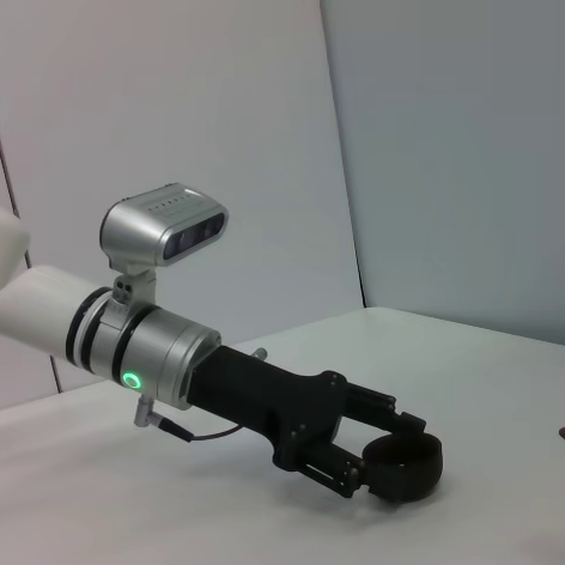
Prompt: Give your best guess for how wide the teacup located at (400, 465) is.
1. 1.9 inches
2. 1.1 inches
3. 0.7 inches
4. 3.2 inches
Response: 1

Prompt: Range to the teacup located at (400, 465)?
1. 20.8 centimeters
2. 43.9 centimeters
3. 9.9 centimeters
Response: 2

